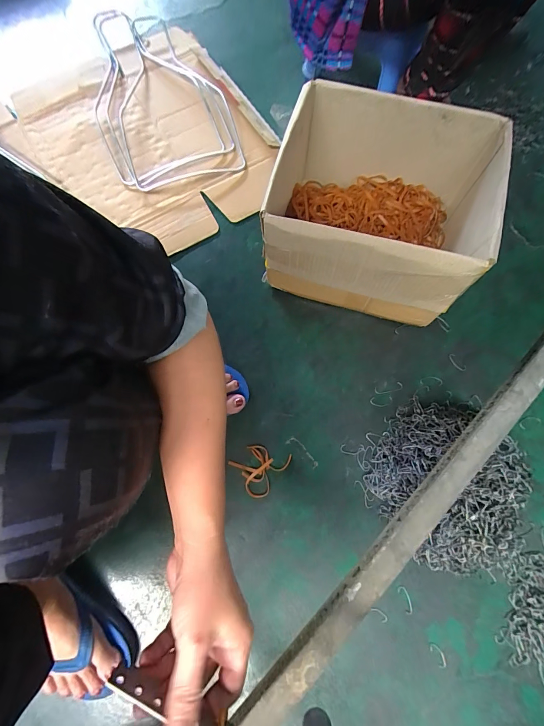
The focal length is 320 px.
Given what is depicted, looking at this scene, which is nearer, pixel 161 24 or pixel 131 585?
pixel 131 585

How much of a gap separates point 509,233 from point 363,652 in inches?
30.80

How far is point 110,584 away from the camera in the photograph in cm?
49.0

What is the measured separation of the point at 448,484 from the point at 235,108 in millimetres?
847

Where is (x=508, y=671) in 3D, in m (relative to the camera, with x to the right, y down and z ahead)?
(0.336, 0.438, 0.454)

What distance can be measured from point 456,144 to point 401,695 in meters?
0.850

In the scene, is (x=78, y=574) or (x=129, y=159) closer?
(x=78, y=574)

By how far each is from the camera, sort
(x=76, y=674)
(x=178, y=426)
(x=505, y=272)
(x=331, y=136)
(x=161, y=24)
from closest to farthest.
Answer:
(x=178, y=426) → (x=76, y=674) → (x=331, y=136) → (x=505, y=272) → (x=161, y=24)

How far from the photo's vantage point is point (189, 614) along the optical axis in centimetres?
22.6

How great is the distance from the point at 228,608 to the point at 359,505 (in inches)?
13.15

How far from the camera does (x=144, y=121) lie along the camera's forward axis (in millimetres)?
721

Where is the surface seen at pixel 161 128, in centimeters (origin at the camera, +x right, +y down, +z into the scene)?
(-24.6, -52.3, 71.2)

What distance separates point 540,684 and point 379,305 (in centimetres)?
59.1

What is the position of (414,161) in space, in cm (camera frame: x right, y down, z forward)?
(26.2, -37.1, 58.7)

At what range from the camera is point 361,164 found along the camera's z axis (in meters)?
0.608

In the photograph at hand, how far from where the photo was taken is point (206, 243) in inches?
25.55

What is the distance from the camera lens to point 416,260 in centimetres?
42.6

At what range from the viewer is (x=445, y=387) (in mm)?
564

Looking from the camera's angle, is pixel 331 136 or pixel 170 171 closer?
pixel 331 136

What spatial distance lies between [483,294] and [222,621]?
2.255 feet

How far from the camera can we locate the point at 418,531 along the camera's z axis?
0.356m

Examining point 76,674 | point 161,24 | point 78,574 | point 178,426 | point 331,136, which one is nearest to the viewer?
point 178,426

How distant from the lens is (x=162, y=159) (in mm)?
702
